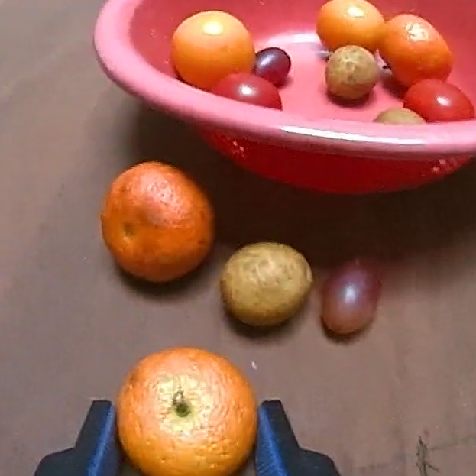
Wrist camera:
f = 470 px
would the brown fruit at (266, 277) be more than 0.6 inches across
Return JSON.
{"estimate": true}
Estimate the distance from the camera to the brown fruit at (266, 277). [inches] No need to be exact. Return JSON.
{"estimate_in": 5}
